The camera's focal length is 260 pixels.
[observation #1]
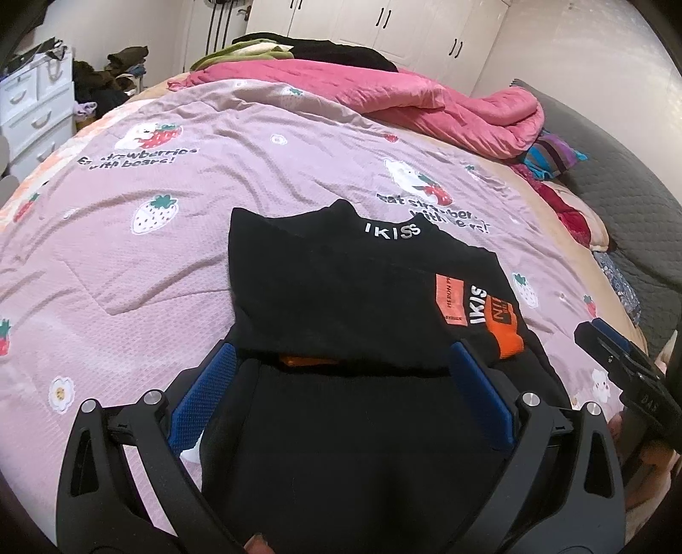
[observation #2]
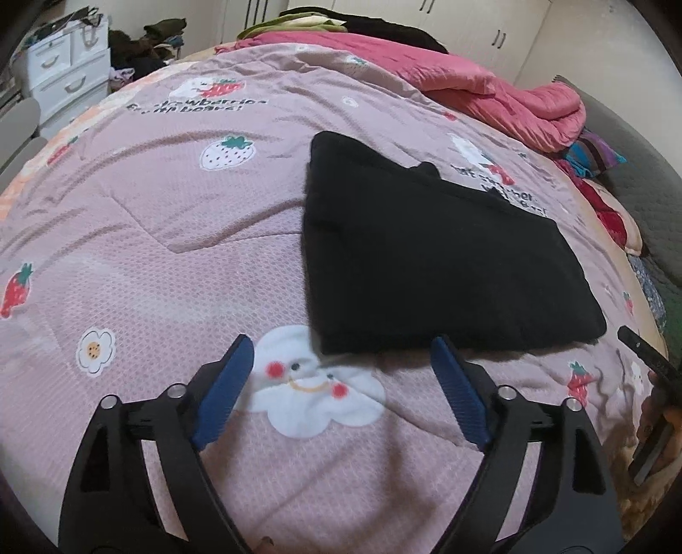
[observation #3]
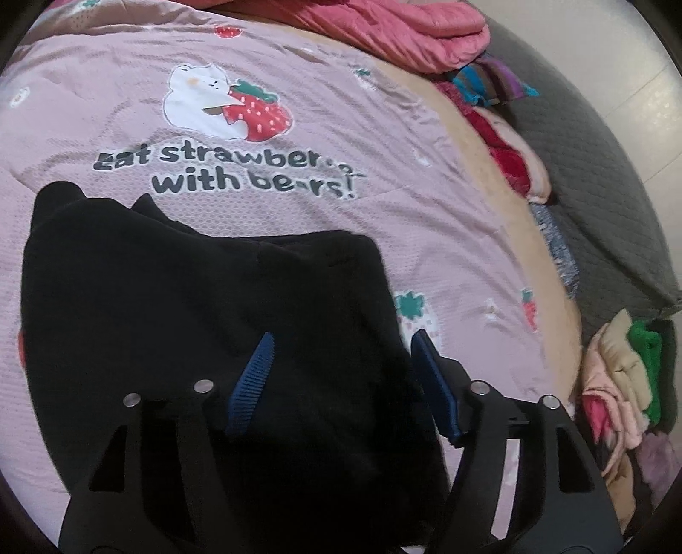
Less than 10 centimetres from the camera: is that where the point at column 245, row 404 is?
Yes
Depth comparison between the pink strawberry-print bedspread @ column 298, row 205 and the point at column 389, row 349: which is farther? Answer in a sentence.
The pink strawberry-print bedspread @ column 298, row 205 is the more distant one.
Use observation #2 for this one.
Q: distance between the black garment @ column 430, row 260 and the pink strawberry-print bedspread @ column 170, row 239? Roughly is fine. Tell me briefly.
Just about 22 centimetres.
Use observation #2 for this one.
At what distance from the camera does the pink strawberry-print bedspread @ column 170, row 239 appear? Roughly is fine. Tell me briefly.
Roughly 18 centimetres.
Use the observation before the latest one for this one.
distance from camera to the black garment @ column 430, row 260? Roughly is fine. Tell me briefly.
21 centimetres from the camera.
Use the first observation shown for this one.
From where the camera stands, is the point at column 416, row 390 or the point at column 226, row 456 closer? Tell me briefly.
Closer: the point at column 226, row 456
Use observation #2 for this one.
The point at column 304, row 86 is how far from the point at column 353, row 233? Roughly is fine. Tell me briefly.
39 centimetres or so.
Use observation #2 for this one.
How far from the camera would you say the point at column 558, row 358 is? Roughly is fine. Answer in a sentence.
That's 20 centimetres.
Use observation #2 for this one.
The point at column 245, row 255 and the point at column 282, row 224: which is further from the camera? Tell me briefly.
Looks like the point at column 282, row 224.
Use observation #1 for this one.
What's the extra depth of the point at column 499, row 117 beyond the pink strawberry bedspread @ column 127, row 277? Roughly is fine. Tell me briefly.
Around 84 centimetres deeper.
